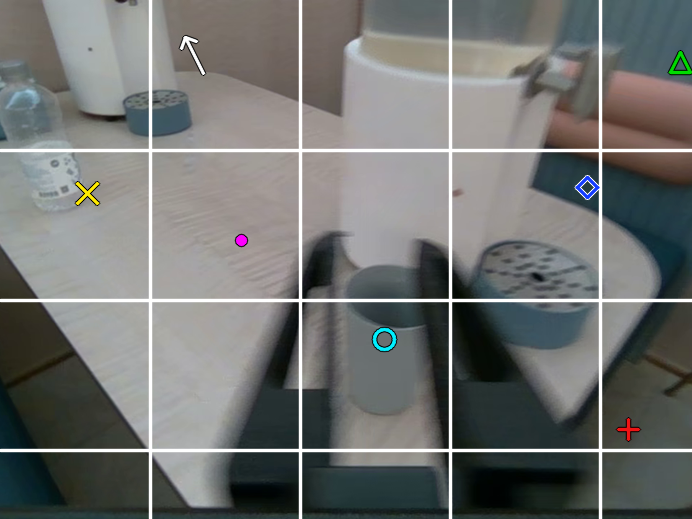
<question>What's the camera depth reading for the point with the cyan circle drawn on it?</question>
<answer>Approximately 340 millimetres</answer>
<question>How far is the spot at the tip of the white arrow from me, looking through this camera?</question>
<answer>Approximately 1293 millimetres</answer>
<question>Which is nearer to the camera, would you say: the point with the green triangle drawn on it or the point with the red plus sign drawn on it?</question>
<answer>The point with the green triangle drawn on it</answer>
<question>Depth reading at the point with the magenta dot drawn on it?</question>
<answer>Approximately 628 millimetres</answer>
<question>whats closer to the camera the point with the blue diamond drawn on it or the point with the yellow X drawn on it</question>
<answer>The point with the yellow X drawn on it</answer>
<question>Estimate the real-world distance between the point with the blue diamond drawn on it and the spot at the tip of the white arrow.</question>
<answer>Approximately 1208 millimetres</answer>
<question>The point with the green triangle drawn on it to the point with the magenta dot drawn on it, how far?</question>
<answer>Approximately 1100 millimetres</answer>
